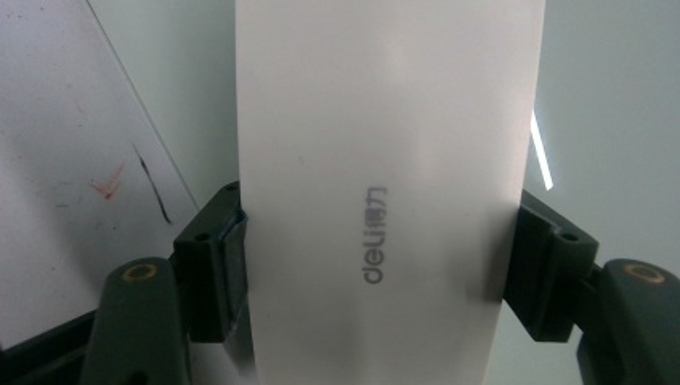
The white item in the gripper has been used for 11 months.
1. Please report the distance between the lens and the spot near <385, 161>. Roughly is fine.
78 millimetres
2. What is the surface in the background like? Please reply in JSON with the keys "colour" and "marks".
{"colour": "pale grey", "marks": "a few dark and reddish streaks on the left"}
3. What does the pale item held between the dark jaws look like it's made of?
Smooth plastic, it seems
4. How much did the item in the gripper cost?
Can't tell from the photo
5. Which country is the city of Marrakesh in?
Morocco
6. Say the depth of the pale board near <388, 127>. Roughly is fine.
77 millimetres
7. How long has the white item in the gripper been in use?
It has been in use for 11 months.
